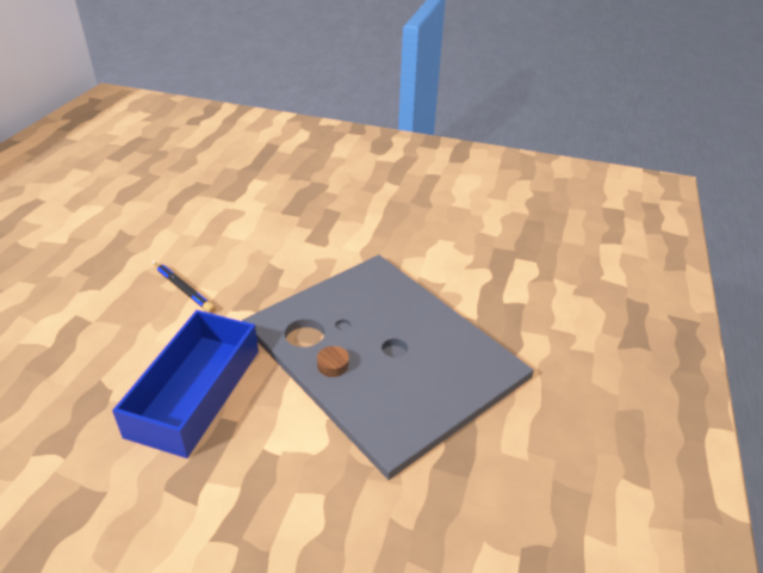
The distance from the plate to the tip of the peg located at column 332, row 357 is 0.8 cm.
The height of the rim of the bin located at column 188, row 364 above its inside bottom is 2.5 cm.
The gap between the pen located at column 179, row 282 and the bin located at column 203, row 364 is 2.4 cm.
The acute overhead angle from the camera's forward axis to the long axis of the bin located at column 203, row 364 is 17°.
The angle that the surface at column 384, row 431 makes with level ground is 0°.
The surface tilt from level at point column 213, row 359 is 0°.
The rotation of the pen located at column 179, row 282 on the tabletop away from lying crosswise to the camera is 44°.
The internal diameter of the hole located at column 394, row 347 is 1.9 cm.
